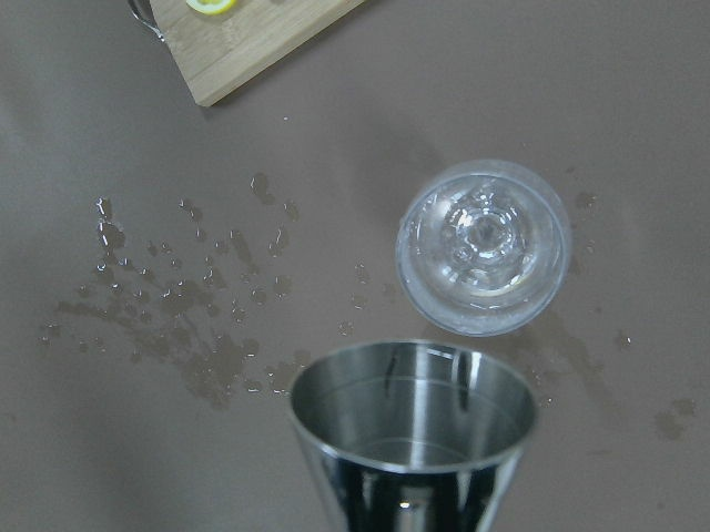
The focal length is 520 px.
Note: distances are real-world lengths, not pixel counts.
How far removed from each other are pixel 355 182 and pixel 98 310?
0.29 meters

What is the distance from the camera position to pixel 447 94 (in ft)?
1.23

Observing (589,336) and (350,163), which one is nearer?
(589,336)

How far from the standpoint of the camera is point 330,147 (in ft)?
1.34

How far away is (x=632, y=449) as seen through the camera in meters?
0.38

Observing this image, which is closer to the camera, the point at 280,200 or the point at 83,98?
the point at 280,200

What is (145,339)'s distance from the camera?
1.600 ft

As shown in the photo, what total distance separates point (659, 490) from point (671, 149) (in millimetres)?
244

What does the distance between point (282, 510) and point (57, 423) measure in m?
0.26

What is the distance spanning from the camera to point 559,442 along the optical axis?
0.39 meters

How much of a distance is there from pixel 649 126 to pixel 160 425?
0.48 metres

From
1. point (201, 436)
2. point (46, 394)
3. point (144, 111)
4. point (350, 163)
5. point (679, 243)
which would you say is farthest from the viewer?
point (46, 394)

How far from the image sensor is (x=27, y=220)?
508mm

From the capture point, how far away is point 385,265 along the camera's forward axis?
1.342ft

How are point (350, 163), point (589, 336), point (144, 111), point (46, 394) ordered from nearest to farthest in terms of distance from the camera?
1. point (589, 336)
2. point (350, 163)
3. point (144, 111)
4. point (46, 394)

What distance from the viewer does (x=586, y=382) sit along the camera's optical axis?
14.86 inches

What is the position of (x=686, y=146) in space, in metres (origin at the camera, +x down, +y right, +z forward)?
(-0.080, 0.217, 0.337)

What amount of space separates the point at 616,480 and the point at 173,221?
1.361ft

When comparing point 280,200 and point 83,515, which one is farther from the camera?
point 83,515

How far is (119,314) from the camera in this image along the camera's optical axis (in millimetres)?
492

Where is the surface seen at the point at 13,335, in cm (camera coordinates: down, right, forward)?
(6.9, -35.7, 53.7)

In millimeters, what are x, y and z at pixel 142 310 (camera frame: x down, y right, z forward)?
(39, -200, 484)

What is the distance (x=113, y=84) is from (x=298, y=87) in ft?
0.58
